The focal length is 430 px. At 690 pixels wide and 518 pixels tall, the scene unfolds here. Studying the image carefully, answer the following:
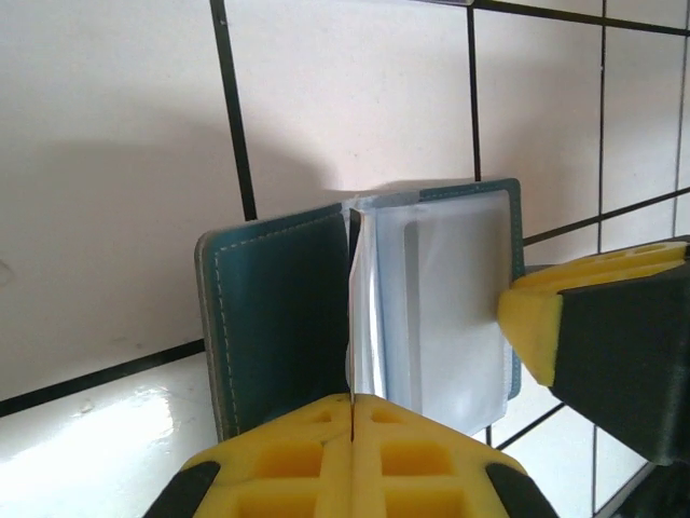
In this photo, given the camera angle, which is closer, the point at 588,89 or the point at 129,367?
the point at 129,367

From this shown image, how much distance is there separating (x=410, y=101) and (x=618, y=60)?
151 mm

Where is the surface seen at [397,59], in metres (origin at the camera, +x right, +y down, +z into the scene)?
(0.019, -0.070, 0.147)

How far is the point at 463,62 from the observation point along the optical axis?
163 mm

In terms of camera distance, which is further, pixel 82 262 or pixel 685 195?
pixel 685 195

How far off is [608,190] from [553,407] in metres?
0.124

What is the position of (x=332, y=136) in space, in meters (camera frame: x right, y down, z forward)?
(-0.003, -0.040, 0.137)

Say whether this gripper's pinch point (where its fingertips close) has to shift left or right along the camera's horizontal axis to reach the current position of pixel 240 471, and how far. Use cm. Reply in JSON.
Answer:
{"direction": "left", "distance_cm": 1.6}

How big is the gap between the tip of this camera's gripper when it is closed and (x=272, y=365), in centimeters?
2.3

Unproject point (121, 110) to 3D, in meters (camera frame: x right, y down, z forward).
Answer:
(-0.054, -0.037, 0.104)

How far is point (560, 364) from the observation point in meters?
0.139

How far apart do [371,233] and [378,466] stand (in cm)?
8.5

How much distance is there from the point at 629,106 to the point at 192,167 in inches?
9.58

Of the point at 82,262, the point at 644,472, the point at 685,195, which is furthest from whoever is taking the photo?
the point at 644,472

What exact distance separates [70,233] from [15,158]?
0.064 ft

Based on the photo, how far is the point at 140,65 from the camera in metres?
0.105

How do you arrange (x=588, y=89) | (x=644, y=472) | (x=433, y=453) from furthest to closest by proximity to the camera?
(x=644, y=472), (x=588, y=89), (x=433, y=453)

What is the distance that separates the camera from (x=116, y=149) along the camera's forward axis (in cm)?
10.4

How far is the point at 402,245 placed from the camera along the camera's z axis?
145 mm

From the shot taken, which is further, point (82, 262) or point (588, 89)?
point (588, 89)

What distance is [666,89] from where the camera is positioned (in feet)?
0.848

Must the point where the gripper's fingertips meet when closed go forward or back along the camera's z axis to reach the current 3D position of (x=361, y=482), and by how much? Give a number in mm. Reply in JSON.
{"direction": "back", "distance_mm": 35}

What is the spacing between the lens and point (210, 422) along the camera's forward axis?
0.415 feet

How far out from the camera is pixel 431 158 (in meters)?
0.161

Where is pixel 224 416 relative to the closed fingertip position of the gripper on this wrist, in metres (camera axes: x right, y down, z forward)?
(-0.028, 0.001, 0.003)

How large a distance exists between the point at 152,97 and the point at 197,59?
0.016 meters

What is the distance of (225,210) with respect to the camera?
4.77 inches
